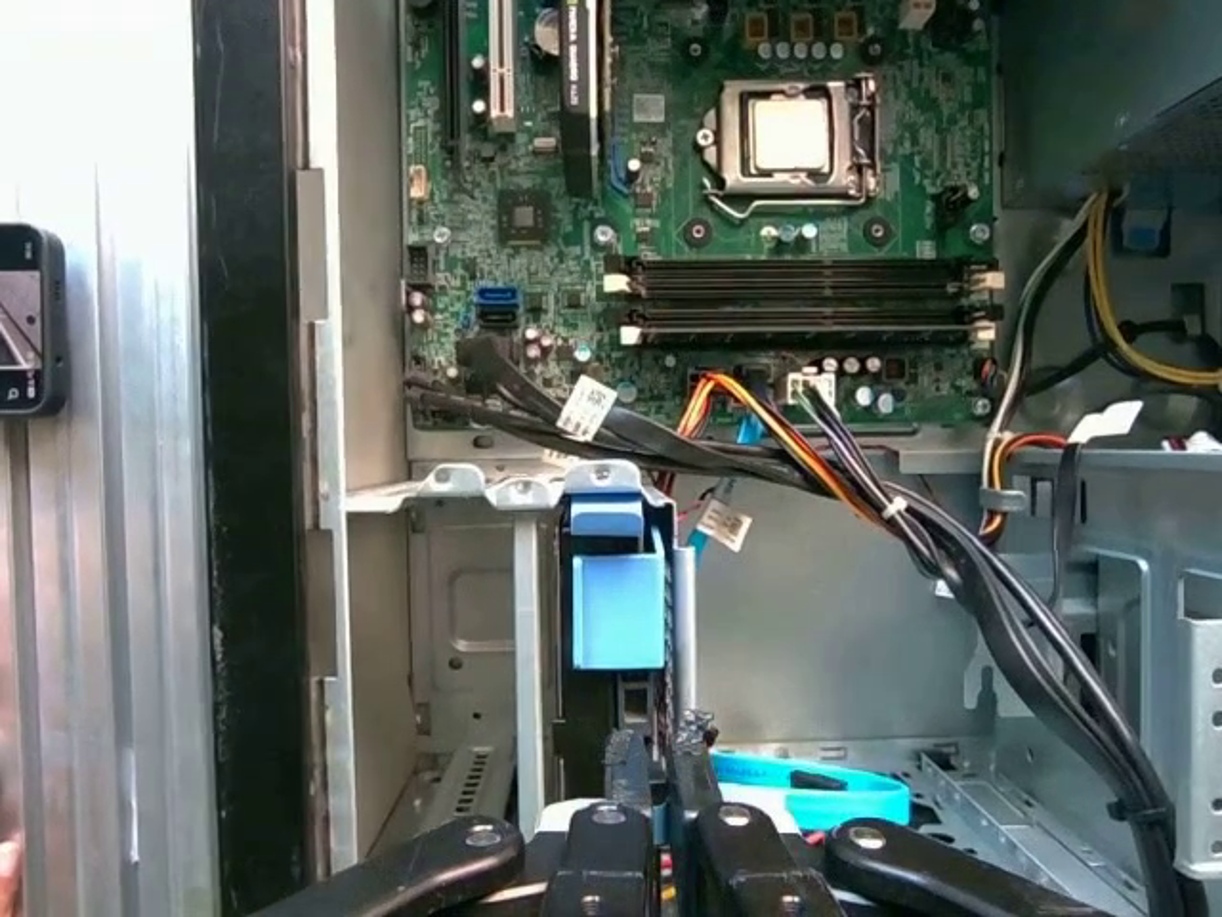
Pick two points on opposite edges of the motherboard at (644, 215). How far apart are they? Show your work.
Real size ≈ 24.4 cm
Edges: (405, 215), (993, 215)
Apparent size = 993 - 405 = 588 px
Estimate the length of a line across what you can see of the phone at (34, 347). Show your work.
Real size ≈ 7.7 cm
Edges: (34, 228), (34, 415)
Apparent size = 415 - 228 = 187 px
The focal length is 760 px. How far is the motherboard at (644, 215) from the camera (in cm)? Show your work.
Depth = focal length · real size / apparent size = 760 · 24.4 / 588 = 31.5 cm
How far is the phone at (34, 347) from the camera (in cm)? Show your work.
Depth = focal length · real size / apparent size = 760 · 7.7 / 187 = 31.3 cm
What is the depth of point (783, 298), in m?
0.305
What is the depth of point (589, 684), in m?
0.177
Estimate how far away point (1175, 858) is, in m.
0.178
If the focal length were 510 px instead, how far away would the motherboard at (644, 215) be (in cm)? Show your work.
Depth = focal length · real size / apparent size = 510 · 24.4 / 588 = 21.2 cm
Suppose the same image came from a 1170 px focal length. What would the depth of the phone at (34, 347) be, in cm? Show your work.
Depth = focal length · real size / apparent size = 1170 · 7.7 / 187 = 48.2 cm
